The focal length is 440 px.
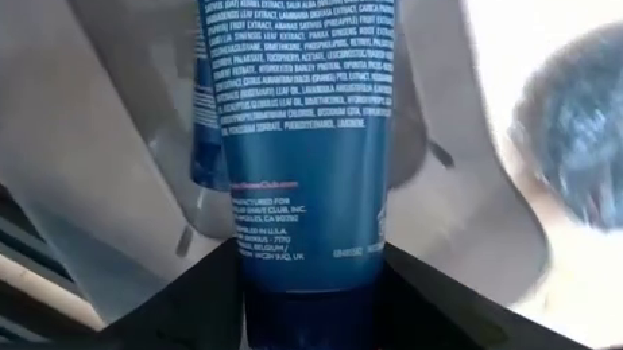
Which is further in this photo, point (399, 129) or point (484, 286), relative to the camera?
point (484, 286)

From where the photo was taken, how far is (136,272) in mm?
219

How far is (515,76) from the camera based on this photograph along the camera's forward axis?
0.644 feet

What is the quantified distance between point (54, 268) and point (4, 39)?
11.2cm

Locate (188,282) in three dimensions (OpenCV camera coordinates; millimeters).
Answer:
(-22, 19, 75)

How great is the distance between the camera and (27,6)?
162 mm

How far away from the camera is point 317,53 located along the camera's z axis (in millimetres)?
76

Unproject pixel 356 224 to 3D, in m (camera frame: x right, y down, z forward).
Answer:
(0.008, 0.009, 0.084)

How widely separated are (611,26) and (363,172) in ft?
0.55

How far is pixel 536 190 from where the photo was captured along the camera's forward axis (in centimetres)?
22.1

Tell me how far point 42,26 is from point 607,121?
0.786ft

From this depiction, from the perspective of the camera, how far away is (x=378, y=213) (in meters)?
0.09

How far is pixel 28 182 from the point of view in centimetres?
19.3

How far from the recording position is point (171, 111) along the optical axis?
0.19 metres

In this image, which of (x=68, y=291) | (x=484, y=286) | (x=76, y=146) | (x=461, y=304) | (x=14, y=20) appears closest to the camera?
(x=461, y=304)

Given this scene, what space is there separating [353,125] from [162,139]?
13.3 centimetres

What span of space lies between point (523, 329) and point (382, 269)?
3.0cm

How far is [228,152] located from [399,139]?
0.13 metres

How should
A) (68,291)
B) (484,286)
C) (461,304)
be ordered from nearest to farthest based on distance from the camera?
(461,304)
(68,291)
(484,286)

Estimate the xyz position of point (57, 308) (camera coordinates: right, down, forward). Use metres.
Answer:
(-0.137, 0.072, 0.219)

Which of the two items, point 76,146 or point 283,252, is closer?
point 283,252

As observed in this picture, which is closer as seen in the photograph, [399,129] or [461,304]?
[461,304]

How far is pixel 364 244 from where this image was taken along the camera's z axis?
8.5 centimetres
